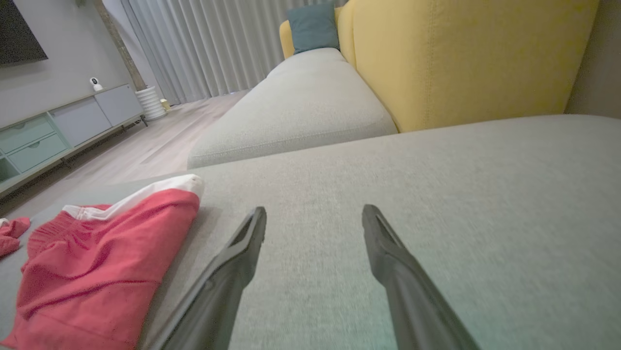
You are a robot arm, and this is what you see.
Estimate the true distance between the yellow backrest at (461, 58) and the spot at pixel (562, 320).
Approx. 0.43 m.

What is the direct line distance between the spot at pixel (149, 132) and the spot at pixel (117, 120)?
Approx. 0.31 m.

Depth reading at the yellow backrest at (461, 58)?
Approx. 0.41 m.

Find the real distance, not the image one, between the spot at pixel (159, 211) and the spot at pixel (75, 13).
Approx. 3.63 m.

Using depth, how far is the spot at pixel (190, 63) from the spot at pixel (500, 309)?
Approx. 4.13 m.

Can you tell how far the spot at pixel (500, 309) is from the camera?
Approx. 0.14 m.

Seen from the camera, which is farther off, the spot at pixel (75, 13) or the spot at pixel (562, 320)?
The spot at pixel (75, 13).

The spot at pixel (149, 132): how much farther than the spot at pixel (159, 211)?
Approx. 2.23 m.

